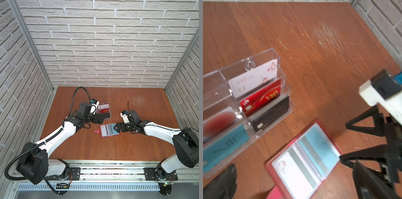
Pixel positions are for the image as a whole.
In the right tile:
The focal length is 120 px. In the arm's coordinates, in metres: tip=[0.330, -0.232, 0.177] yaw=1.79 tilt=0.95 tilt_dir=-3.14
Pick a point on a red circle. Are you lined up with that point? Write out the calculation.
Red circle: at (212, 126)
Where the gripper would land if lowered straight down: (271, 165)
Offset right in the image ≈ -0.099 m
Offset up in the image ≈ 0.052 m
Image right, in the arm's axes = (cos(yaw), sin(yaw)) = (cos(1.79), sin(1.79)) = (-0.217, 0.976)
Image up, in the arm's axes = (-sin(yaw), cos(yaw)) = (-0.976, -0.217)
Move = offset right × image right + offset up × image up = -0.099 × (-0.217, 0.976) + 0.052 × (-0.976, -0.217) = (-0.029, -0.108) m
Goal = tip + move = (0.330, -0.232) + (-0.029, -0.108) = (0.301, -0.340) m
Distance to move = √((-0.029)² + (-0.108)²) = 0.112 m
Lined up (within 0.02 m)? 0.112 ≥ 0.02, so no
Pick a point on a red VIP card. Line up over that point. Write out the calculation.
Red VIP card: at (262, 97)
Where the gripper would land if lowered straight down: (271, 165)
Offset right in the image ≈ -0.030 m
Offset up in the image ≈ 0.110 m
Image right, in the arm's axes = (cos(yaw), sin(yaw)) = (cos(1.79), sin(1.79)) = (-0.217, 0.976)
Image up, in the arm's axes = (-sin(yaw), cos(yaw)) = (-0.976, -0.217)
Move = offset right × image right + offset up × image up = -0.030 × (-0.217, 0.976) + 0.110 × (-0.976, -0.217) = (-0.101, -0.053) m
Goal = tip + move = (0.330, -0.232) + (-0.101, -0.053) = (0.229, -0.285) m
Distance to move = √((-0.101)² + (-0.053)²) = 0.114 m
Lined up before moving (within 0.02 m)? 0.114 ≥ 0.02, so no
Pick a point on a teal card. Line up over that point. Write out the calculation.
Teal card: at (219, 148)
Where the gripper would land if lowered straight down: (271, 165)
Offset right in the image ≈ -0.088 m
Offset up in the image ≈ 0.025 m
Image right, in the arm's axes = (cos(yaw), sin(yaw)) = (cos(1.79), sin(1.79)) = (-0.217, 0.976)
Image up, in the arm's axes = (-sin(yaw), cos(yaw)) = (-0.976, -0.217)
Move = offset right × image right + offset up × image up = -0.088 × (-0.217, 0.976) + 0.025 × (-0.976, -0.217) = (-0.005, -0.091) m
Goal = tip + move = (0.330, -0.232) + (-0.005, -0.091) = (0.325, -0.323) m
Distance to move = √((-0.005)² + (-0.091)²) = 0.091 m
Lined up before moving (within 0.02 m)? 0.091 ≥ 0.02, so no
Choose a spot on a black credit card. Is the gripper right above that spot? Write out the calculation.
Black credit card: at (273, 112)
Where the gripper would land if lowered straight down: (271, 165)
Offset right in the image ≈ -0.005 m
Offset up in the image ≈ 0.091 m
Image right, in the arm's axes = (cos(yaw), sin(yaw)) = (cos(1.79), sin(1.79)) = (-0.217, 0.976)
Image up, in the arm's axes = (-sin(yaw), cos(yaw)) = (-0.976, -0.217)
Move = offset right × image right + offset up × image up = -0.005 × (-0.217, 0.976) + 0.091 × (-0.976, -0.217) = (-0.088, -0.025) m
Goal = tip + move = (0.330, -0.232) + (-0.088, -0.025) = (0.242, -0.257) m
Distance to move = √((-0.088)² + (-0.025)²) = 0.091 m
Lined up (within 0.02 m)? 0.091 ≥ 0.02, so no
